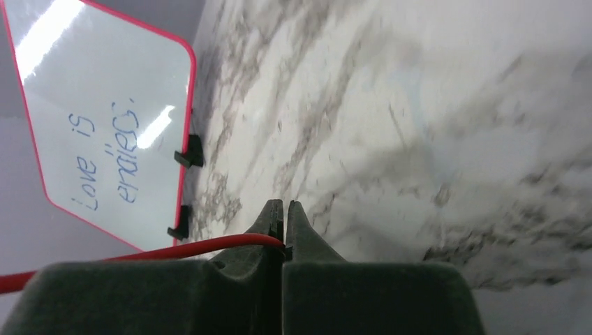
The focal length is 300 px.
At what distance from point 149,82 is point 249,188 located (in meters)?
0.232

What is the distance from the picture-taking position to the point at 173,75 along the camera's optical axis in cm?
37.4

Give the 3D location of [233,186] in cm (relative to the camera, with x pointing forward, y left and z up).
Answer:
(31.4, 6.6, -1.8)

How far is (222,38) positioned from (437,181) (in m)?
0.341

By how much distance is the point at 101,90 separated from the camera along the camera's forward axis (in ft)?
1.389

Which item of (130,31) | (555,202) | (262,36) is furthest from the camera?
(130,31)

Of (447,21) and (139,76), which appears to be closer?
(447,21)

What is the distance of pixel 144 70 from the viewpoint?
1.264 feet

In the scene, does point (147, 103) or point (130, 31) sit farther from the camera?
point (147, 103)

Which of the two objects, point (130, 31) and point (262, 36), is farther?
point (130, 31)

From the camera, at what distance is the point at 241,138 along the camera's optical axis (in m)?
0.297

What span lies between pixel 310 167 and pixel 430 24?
0.324 ft

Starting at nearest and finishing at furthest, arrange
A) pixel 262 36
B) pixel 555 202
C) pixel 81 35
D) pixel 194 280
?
1. pixel 194 280
2. pixel 555 202
3. pixel 262 36
4. pixel 81 35

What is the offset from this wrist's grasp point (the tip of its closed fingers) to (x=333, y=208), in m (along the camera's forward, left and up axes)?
(0.012, -0.024, -0.002)

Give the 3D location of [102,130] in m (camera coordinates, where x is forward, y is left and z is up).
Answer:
(0.460, 0.298, 0.059)

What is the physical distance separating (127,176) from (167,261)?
0.526 metres

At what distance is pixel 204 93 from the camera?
1.466 ft

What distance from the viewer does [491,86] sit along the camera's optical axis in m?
0.092

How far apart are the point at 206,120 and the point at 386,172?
1.153 feet

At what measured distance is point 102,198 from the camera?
0.540 m

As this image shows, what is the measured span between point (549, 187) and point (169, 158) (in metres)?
0.443

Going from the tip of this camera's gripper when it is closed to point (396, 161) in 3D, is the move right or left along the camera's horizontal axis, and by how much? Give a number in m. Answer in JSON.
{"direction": "right", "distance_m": 0.046}

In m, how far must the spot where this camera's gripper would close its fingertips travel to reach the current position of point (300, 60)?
0.102

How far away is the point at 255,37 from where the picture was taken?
268 millimetres

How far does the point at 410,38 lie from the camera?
0.119 m

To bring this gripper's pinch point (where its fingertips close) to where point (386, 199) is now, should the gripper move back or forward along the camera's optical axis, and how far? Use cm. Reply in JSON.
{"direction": "back", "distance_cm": 2.1}

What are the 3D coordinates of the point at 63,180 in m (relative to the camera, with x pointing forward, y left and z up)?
(0.553, 0.433, -0.020)
